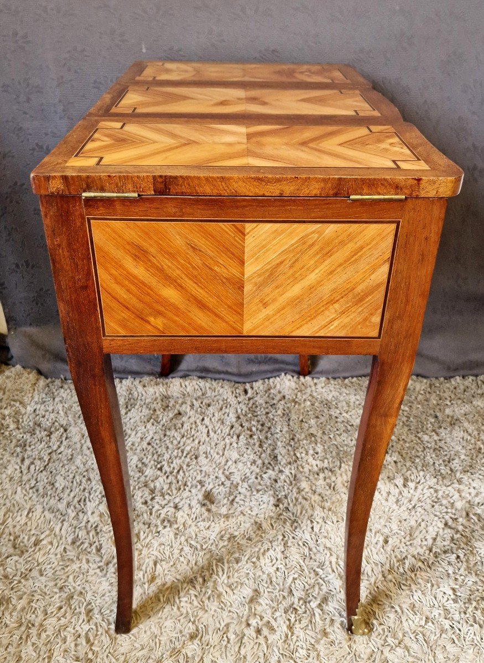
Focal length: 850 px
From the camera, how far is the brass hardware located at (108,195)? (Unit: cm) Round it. Estimated at 104 centimeters.
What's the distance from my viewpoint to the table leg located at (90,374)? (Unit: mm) 1171 millimeters.
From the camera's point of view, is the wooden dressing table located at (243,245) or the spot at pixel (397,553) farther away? The spot at pixel (397,553) sits farther back.
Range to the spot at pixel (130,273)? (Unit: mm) Approximately 1103 millimeters.
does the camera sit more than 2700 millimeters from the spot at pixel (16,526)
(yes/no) No.
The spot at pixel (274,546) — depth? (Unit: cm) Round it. The spot at pixel (274,546) sits about 152 centimeters away.
